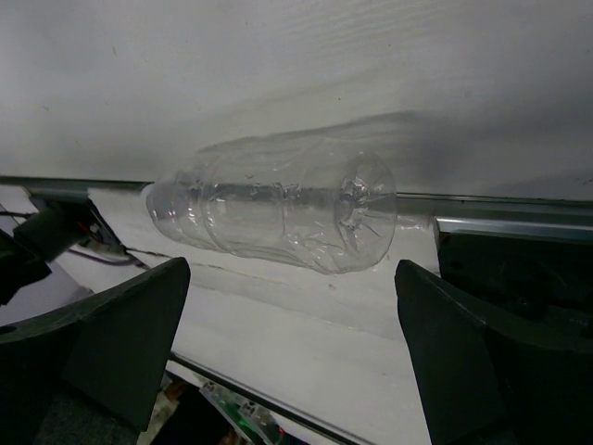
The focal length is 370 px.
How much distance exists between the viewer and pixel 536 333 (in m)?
0.07

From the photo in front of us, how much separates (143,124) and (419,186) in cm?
21.2

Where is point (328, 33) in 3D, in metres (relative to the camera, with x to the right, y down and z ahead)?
(0.010, -0.082, 0.159)

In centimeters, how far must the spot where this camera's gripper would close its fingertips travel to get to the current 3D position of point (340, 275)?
12.9

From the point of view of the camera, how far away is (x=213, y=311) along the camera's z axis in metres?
0.48

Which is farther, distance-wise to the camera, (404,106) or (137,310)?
(404,106)

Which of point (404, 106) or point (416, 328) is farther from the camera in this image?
point (404, 106)

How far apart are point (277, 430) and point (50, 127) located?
696 mm

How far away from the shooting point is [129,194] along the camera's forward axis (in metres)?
0.36

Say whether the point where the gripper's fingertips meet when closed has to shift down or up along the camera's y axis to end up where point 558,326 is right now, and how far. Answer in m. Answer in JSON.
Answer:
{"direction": "down", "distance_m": 0.037}

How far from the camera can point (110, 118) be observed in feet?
0.96

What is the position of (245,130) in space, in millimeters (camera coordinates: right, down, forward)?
(-37, -56, 226)

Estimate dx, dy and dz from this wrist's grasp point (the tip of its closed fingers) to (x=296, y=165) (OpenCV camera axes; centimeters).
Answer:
(0.1, -5.1, 6.8)

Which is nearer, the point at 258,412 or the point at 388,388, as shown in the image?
the point at 388,388

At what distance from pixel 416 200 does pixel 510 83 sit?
74mm

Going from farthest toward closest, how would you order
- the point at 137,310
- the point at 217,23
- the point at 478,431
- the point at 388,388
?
1. the point at 388,388
2. the point at 217,23
3. the point at 137,310
4. the point at 478,431

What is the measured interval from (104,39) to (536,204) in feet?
0.89

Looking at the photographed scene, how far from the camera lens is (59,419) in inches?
2.97

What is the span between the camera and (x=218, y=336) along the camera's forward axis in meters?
0.55

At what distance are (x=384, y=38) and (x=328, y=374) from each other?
0.38 metres

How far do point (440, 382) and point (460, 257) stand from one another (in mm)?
114

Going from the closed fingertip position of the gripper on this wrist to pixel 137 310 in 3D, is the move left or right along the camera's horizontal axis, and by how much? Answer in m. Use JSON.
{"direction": "left", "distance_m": 0.044}

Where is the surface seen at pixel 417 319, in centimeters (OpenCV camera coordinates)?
(3.7, 3.3, 11.9)

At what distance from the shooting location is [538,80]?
0.13 meters

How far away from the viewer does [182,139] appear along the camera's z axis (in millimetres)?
265

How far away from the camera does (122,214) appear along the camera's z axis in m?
0.40

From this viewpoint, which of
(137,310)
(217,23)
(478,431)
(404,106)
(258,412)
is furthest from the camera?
(258,412)
